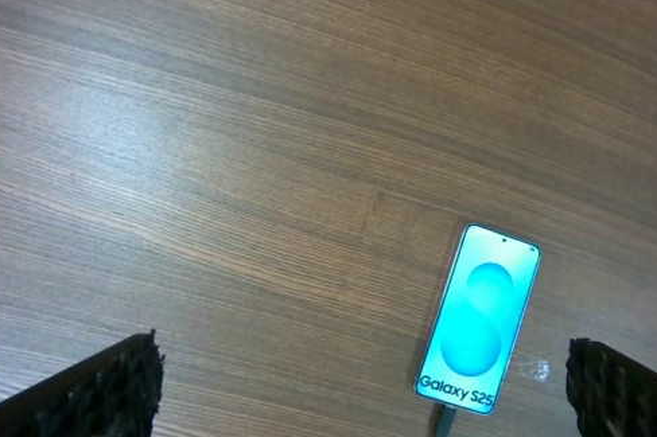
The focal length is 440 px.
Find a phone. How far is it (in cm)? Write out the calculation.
Location: (496, 264)
Opposite edges: (452, 405), (506, 233)
Apparent size = sqrt((506 - 452)**2 + (405 - 233)**2) = 180 px
Real size ~ 14.7 cm
Distance = focal length * real size / apparent size = 440 * 14.7 / 180 = 35.9 cm
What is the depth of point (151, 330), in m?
0.33
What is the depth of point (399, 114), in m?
0.37
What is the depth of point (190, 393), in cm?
33.1
